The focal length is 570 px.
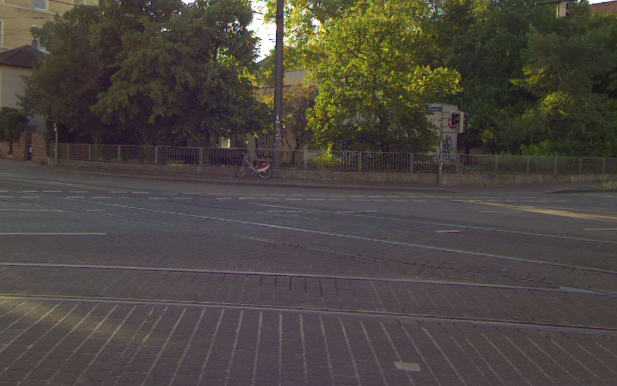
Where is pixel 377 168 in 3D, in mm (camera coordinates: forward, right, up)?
(26145, 3043, 1096)

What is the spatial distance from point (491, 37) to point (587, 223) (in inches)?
1476

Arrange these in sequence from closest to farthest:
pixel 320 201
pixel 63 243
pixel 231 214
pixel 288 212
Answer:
pixel 63 243 → pixel 231 214 → pixel 288 212 → pixel 320 201

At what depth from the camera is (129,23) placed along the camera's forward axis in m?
27.9

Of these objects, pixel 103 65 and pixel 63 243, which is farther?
pixel 103 65

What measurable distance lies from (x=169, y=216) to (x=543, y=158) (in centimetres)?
2578

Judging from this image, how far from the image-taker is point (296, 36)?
5906 cm

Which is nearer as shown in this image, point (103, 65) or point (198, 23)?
point (198, 23)

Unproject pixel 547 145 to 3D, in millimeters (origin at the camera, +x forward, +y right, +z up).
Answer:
(33703, 13319, 2667)

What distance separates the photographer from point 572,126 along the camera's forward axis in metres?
33.2

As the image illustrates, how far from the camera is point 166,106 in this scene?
984 inches

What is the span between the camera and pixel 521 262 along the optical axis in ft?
26.7

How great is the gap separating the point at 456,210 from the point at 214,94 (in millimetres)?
16161

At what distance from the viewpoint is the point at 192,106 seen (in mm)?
27116

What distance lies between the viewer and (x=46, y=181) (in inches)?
685

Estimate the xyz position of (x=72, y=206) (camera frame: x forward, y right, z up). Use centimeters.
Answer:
(1156, -498, -29)

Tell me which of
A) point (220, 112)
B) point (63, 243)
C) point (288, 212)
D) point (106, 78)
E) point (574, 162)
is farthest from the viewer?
point (574, 162)

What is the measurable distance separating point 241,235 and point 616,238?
6.88 m

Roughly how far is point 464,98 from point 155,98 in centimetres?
3201

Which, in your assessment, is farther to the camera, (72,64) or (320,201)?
(72,64)

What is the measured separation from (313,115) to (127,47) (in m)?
9.22

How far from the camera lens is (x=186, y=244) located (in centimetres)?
802

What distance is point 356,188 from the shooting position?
68.9 feet
